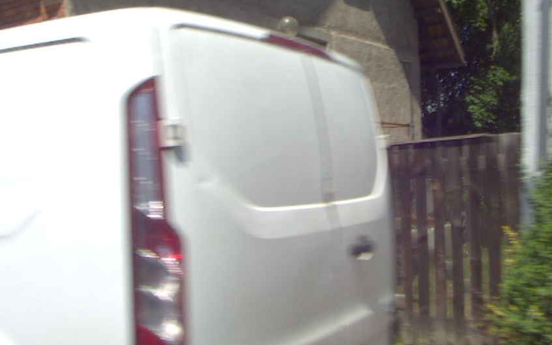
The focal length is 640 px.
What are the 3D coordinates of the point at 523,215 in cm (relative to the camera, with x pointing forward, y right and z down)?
(462, 180, 30)

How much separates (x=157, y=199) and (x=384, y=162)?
1385 mm

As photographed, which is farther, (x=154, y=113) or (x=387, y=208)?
(x=387, y=208)

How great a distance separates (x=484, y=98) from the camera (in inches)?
618

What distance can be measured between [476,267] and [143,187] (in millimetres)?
3656

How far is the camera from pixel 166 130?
190 cm

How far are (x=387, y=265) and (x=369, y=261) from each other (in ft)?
0.60

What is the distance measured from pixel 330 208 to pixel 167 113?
2.47ft

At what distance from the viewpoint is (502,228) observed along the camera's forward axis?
186 inches

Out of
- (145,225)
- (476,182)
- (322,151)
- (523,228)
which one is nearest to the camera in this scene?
(145,225)

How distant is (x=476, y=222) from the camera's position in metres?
4.88

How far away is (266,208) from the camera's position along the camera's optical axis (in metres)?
2.09

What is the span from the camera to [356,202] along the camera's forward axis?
2.61 metres

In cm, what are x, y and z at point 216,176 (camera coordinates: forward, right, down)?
(197, -18, 1)

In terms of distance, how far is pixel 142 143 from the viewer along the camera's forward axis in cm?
191

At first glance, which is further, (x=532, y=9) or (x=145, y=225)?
(x=532, y=9)

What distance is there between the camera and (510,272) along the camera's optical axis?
4615 millimetres

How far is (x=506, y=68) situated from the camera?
1832 centimetres

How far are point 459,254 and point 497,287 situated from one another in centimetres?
38

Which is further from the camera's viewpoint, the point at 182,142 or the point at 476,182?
the point at 476,182

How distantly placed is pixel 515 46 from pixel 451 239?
1474cm

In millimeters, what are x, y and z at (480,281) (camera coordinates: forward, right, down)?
(4816, 1556, 793)

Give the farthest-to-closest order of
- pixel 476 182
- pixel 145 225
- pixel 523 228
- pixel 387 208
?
1. pixel 476 182
2. pixel 523 228
3. pixel 387 208
4. pixel 145 225
